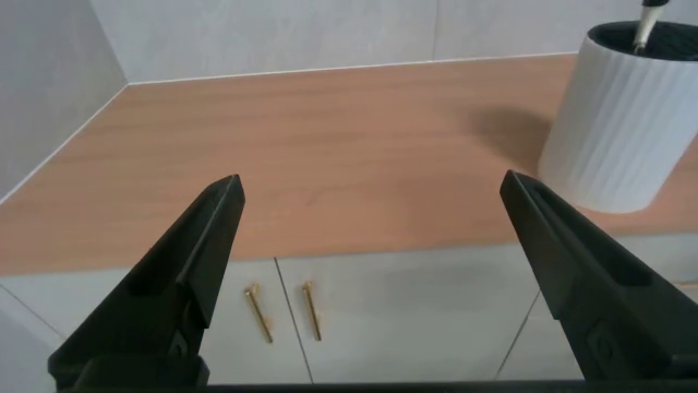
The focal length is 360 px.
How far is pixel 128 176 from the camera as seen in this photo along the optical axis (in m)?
0.534

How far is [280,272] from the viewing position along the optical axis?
44.5 cm

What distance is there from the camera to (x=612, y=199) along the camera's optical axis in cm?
40.6

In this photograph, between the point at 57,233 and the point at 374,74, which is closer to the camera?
the point at 57,233

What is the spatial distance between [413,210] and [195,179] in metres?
0.314

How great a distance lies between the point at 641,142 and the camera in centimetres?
35.8

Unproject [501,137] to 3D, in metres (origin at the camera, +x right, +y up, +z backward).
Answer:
(0.242, 0.102, -0.558)

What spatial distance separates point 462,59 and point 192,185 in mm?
657

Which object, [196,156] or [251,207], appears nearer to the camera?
[251,207]

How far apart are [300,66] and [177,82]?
284 millimetres

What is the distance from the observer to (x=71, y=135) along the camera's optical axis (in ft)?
2.092

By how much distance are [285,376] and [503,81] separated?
0.743 meters

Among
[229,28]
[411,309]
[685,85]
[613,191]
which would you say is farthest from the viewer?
[229,28]

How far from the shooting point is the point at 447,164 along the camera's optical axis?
1.671 ft

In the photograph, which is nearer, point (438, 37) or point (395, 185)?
point (395, 185)

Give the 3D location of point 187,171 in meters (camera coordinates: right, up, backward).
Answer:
(-0.240, 0.045, -0.532)

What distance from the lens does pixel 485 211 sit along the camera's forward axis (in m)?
0.433

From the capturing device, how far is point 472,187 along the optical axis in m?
0.469

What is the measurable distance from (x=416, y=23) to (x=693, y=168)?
21.59 inches

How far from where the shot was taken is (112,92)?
2.441 ft

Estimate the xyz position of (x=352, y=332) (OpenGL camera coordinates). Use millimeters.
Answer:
(9, -213, -581)

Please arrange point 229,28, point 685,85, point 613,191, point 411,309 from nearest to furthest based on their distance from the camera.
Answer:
1. point 685,85
2. point 613,191
3. point 411,309
4. point 229,28

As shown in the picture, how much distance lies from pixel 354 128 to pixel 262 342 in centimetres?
39.1
